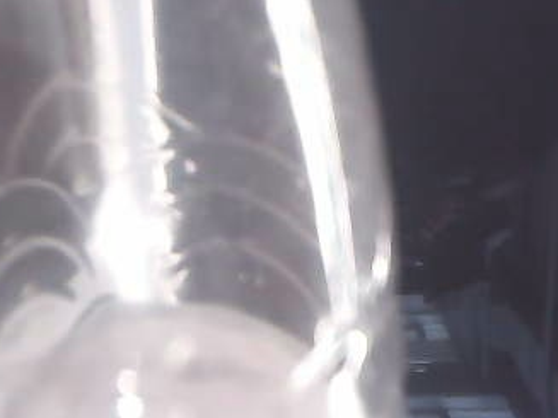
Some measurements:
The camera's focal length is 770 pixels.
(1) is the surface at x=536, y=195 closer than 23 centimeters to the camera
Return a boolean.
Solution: False
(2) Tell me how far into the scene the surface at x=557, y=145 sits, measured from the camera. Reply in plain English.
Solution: In this image, the depth of the surface at x=557, y=145 is roughly 47.7 centimeters.
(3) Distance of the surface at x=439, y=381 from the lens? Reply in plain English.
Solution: Relative to the camera, the surface at x=439, y=381 sits at a depth of 51.1 centimeters.
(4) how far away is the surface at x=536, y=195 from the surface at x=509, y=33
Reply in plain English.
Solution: The straight-line distance between the surface at x=509, y=33 and the surface at x=536, y=195 is 9.7 centimeters.
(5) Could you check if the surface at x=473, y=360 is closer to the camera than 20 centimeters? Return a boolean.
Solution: False
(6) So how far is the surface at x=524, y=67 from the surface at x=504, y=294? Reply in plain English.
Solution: The estimated distance from the surface at x=504, y=294 to the surface at x=524, y=67 is 13.8 centimeters.
